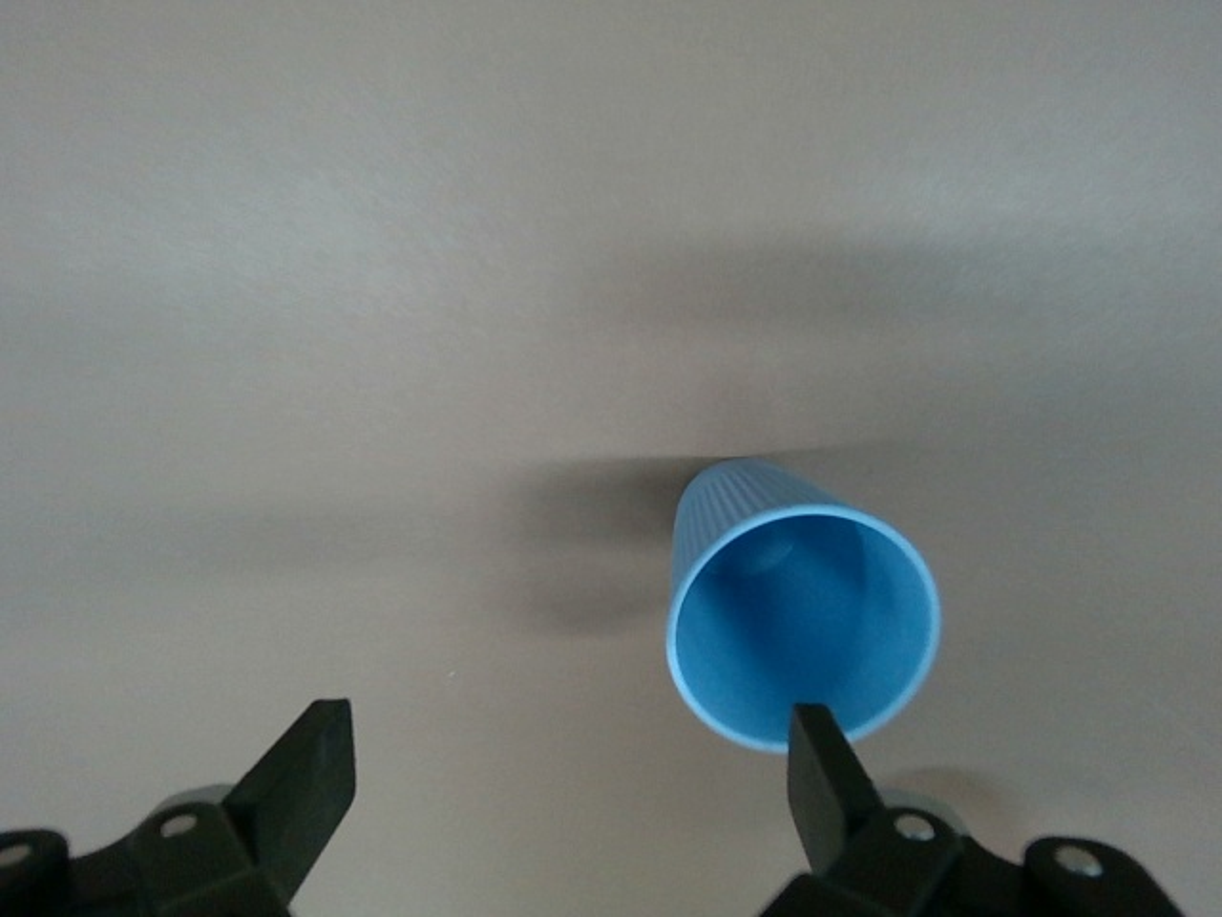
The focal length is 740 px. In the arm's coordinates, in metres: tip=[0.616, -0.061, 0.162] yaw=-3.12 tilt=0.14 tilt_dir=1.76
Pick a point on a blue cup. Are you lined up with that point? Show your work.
Blue cup: at (804, 602)
Where the gripper would land: (583, 521)
Error right in the picture ≈ 0.089 m
Error up in the picture ≈ -0.026 m
Picture right, in the arm's axes = (cos(yaw), sin(yaw)) = (cos(-3.12), sin(-3.12)) = (-1.000, -0.022)
Picture up, in the arm's axes = (-sin(yaw), cos(yaw)) = (0.022, -1.000)
Move = error right * picture right + error up * picture up = 0.089 * (-1.000, -0.022) + (-0.026) * (0.022, -1.000) = (-0.090, 0.024) m
Target = tip + move = (0.616, -0.061) + (-0.090, 0.024) = (0.526, -0.037) m
Length of the move = sqrt((-0.090)^2 + 0.024^2) = 0.093 m
Lined up (within 0.02 m)? 0.093 >= 0.02, so no
